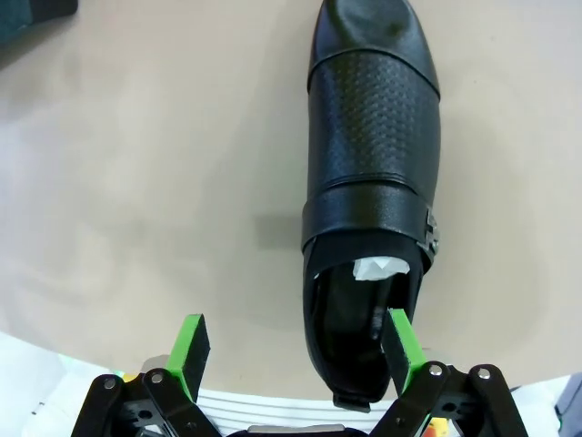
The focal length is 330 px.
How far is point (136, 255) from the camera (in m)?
0.291
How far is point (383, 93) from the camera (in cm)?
16.2
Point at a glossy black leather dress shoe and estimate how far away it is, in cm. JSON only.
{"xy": [373, 86], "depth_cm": 16.2}
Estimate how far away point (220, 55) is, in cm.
21.9
